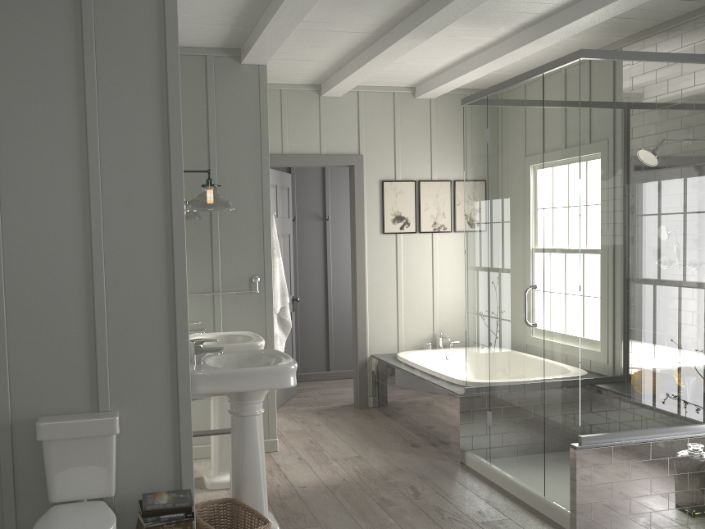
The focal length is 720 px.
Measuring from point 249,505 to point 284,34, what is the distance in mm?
2636

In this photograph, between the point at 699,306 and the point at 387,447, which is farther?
the point at 387,447

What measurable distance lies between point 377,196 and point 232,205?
3.22 metres

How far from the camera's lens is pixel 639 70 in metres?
3.67

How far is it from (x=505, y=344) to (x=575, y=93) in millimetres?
1469

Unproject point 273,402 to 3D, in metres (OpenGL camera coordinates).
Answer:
(-0.56, -0.97, -5.04)

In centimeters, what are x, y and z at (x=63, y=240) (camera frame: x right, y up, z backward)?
(-120, 10, -294)

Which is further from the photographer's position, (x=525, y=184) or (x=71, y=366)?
(x=525, y=184)

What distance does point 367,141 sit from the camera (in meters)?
6.28

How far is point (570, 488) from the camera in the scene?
363 centimetres

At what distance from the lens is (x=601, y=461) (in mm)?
3625

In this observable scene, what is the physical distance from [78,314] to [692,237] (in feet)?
9.82

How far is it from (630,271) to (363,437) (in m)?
2.48

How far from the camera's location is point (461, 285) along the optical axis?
6.60 metres

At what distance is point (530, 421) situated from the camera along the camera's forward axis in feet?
13.3

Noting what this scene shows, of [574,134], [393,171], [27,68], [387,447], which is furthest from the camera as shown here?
[393,171]

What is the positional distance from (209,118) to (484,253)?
6.60 feet

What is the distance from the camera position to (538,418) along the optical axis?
3.98 meters

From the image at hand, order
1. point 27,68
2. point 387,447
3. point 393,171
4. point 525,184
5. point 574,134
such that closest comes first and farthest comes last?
point 27,68 → point 574,134 → point 525,184 → point 387,447 → point 393,171

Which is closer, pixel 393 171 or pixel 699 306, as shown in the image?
pixel 699 306

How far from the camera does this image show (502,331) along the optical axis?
170 inches

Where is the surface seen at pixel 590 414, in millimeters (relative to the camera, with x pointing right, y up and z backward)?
(1166, -739, -3650)

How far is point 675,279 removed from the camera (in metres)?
3.78
